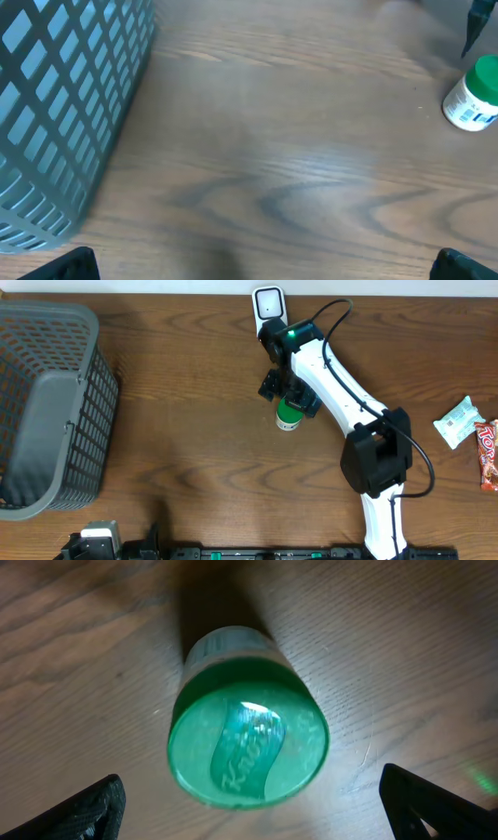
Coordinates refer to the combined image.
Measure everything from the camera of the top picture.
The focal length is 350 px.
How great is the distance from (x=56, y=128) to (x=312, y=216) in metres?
0.275

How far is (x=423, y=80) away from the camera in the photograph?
52.1 cm

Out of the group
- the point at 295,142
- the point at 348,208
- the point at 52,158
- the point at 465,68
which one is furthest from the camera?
the point at 465,68

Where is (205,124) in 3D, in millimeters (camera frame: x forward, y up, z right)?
(456, 19, -55)

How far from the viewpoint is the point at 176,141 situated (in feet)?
1.446

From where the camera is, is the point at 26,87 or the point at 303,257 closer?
the point at 26,87

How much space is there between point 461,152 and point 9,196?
0.497 meters

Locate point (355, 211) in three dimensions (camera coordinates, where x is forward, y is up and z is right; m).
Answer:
(0.408, -0.084, 0.125)

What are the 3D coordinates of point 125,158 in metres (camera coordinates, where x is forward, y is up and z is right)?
(0.424, -0.022, -0.147)

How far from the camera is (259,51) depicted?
1.738 ft

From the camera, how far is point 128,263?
36.3cm

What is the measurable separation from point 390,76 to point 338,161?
0.583 ft

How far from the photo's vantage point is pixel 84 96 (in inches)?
12.10

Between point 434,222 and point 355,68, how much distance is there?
24.4 cm

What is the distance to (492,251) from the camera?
0.392 meters

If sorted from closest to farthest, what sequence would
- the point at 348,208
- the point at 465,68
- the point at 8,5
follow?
the point at 8,5 < the point at 348,208 < the point at 465,68

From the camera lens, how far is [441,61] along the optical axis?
0.544 meters

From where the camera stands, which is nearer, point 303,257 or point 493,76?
point 303,257

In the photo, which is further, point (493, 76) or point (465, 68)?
point (465, 68)

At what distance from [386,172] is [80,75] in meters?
0.356

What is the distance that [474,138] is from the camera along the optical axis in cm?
47.1

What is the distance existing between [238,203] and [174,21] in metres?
0.313

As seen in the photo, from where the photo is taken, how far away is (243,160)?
1.422ft
